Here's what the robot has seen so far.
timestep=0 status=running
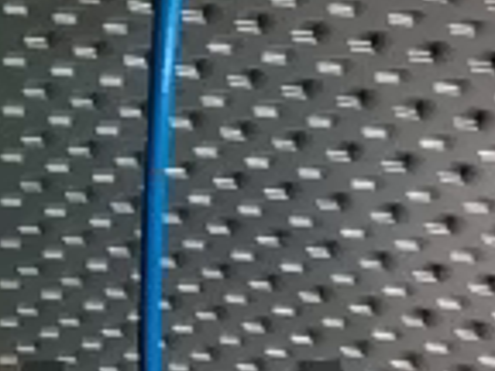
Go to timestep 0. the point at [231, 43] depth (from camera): 0.375 m.
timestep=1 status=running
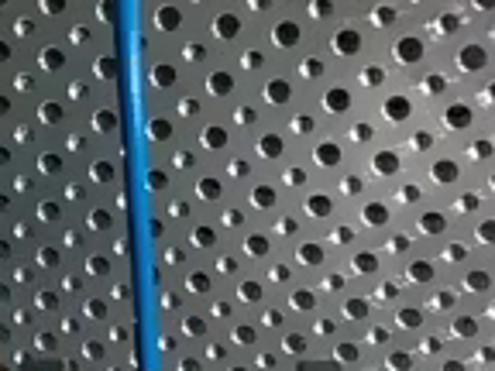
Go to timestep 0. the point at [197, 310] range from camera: 0.419 m.
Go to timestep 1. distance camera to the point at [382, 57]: 0.350 m.
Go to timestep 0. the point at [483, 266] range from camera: 0.381 m.
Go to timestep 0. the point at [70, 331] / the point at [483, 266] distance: 0.175 m.
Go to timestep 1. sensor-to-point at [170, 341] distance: 0.411 m.
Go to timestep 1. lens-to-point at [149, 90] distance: 0.364 m.
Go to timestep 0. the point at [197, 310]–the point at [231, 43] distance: 0.111 m.
